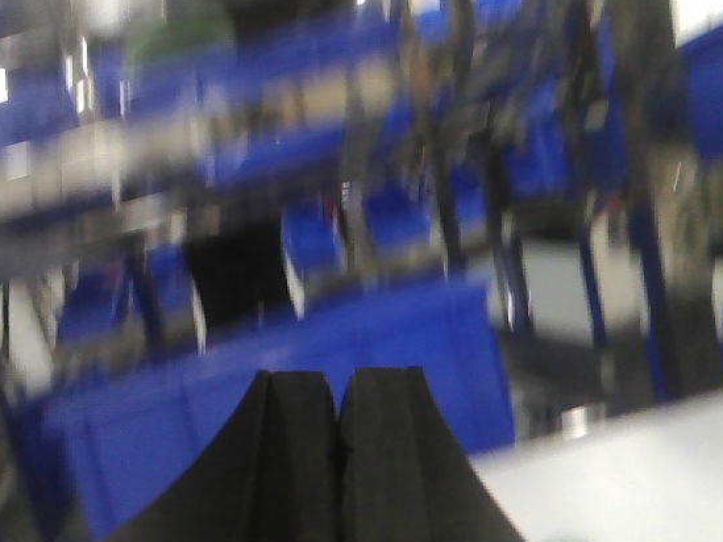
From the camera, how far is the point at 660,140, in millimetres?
about 664 mm
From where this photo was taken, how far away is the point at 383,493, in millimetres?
about 81 mm
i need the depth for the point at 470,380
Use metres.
about 0.657 m
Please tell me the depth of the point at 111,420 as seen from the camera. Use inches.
about 24.8 in
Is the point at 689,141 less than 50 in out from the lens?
yes
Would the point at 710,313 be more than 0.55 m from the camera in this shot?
yes
